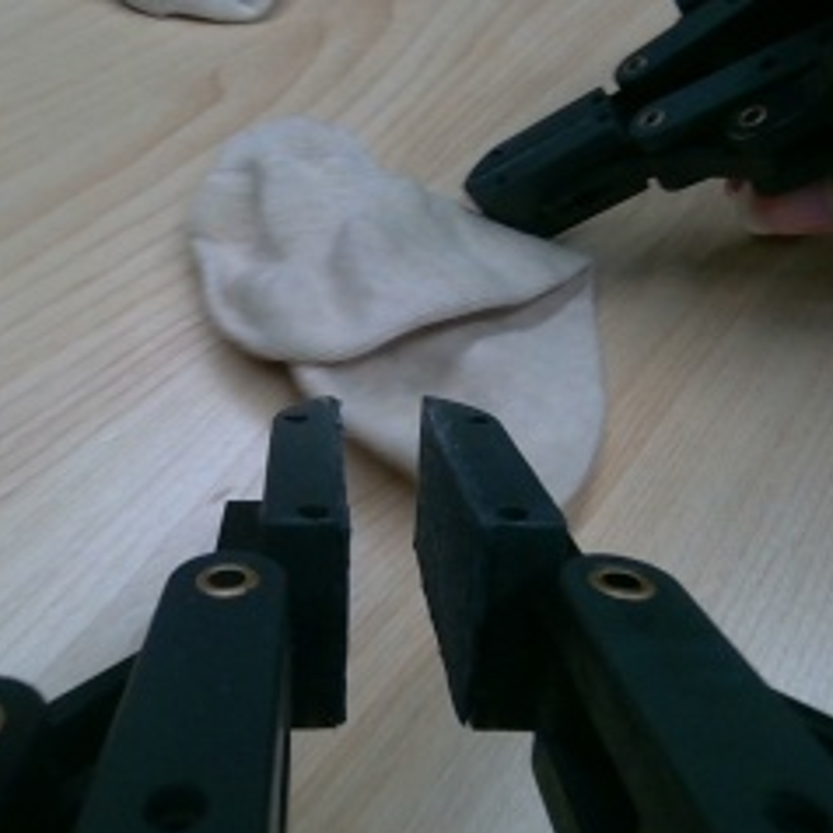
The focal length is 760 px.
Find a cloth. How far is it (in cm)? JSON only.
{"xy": [369, 285], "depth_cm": 17.4}
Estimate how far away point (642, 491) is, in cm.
17.2
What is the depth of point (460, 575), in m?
0.083
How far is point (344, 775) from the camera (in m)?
0.133
